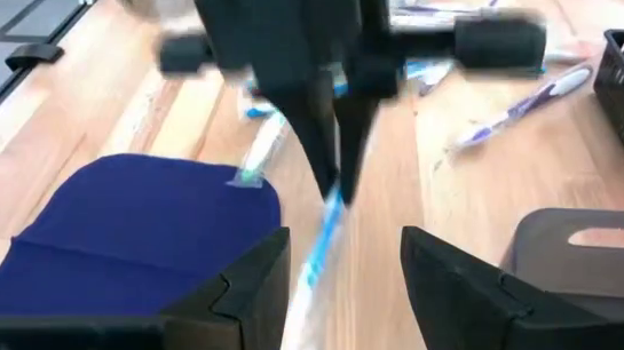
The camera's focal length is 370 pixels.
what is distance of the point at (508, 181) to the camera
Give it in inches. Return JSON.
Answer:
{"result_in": 11.4}
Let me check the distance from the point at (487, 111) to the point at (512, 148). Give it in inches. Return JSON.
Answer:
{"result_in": 1.8}
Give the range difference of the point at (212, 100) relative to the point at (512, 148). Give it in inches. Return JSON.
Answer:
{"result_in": 2.1}
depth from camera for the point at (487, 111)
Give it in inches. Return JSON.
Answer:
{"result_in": 13.4}
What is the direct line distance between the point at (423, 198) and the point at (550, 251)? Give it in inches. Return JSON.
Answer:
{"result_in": 3.9}
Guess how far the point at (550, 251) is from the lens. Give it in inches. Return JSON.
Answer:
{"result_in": 7.8}
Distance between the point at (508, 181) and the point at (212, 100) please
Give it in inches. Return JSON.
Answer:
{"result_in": 10.8}
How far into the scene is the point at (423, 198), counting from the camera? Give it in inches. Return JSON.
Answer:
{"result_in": 11.2}
